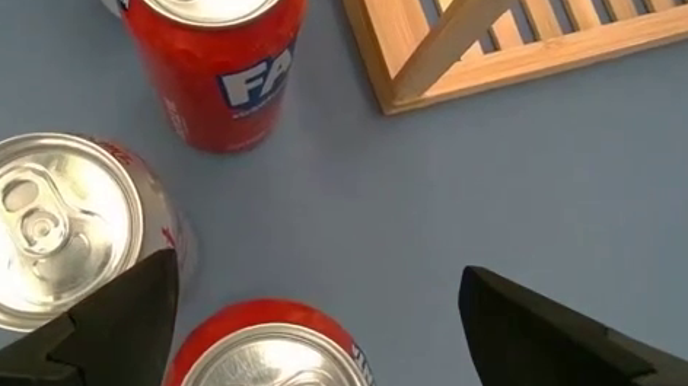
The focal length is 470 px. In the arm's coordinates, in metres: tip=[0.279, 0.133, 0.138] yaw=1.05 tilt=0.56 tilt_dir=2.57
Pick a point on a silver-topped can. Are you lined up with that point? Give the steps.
Silver-topped can: pixel (43, 227)
Spot straight below the gripper: (294, 294)
Error right in the image ≈ -0.074 m
Error up in the image ≈ 0.015 m
Image right, in the arm's axes = (cos(yaw), sin(yaw)) = (cos(1.05), sin(1.05)) = (0.498, 0.867)
Image up, in the arm's axes = (-sin(yaw), cos(yaw)) = (-0.867, 0.498)
Move = error right · image right + error up · image up = -0.074 · (0.498, 0.867) + 0.015 · (-0.867, 0.498) = (-0.050, -0.057) m
Target = tip + move = (0.279, 0.133) + (-0.050, -0.057) = (0.229, 0.076) m
Length of the move = √((-0.050)² + (-0.057)²) = 0.076 m
Lined up (within 0.02 m)? 0.076 ≥ 0.02, so no
